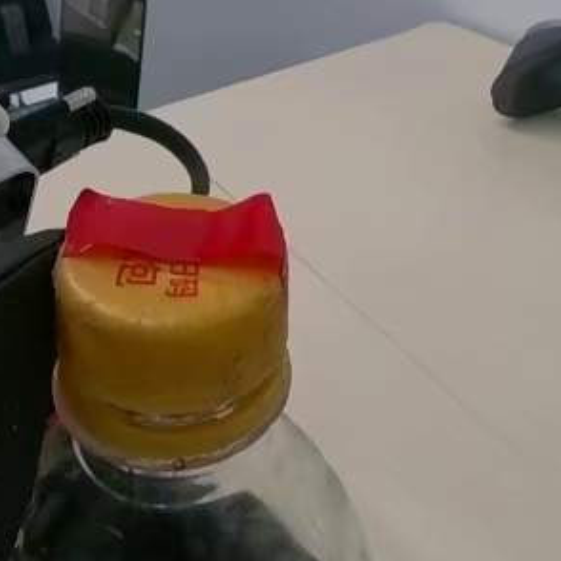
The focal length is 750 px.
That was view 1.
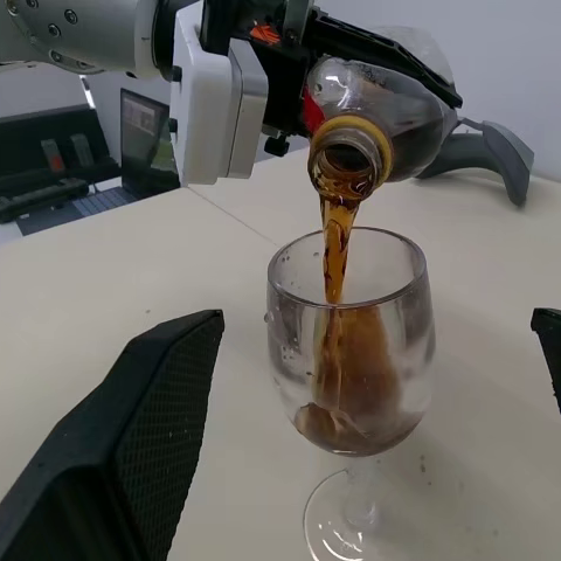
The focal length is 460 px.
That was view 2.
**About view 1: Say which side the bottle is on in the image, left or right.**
left

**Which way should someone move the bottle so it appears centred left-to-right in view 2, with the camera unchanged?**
left

